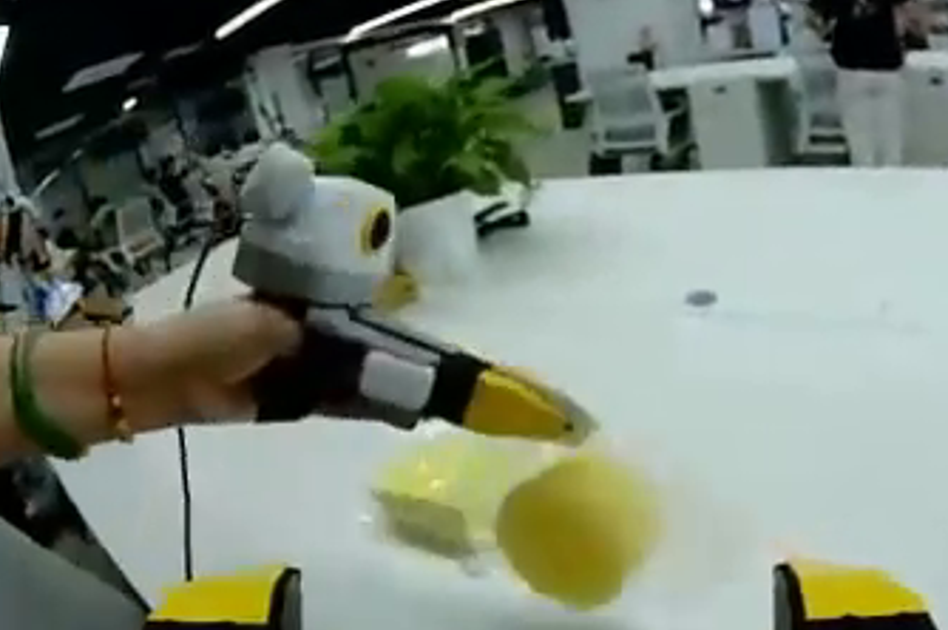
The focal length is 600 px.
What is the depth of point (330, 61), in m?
5.113
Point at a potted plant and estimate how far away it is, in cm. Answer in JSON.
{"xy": [432, 143], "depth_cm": 83.2}
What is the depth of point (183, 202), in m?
4.796
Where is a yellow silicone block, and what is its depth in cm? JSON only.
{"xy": [438, 492], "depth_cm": 40.5}
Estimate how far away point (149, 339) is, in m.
0.248
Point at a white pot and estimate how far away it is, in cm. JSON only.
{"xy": [438, 242], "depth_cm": 89.0}
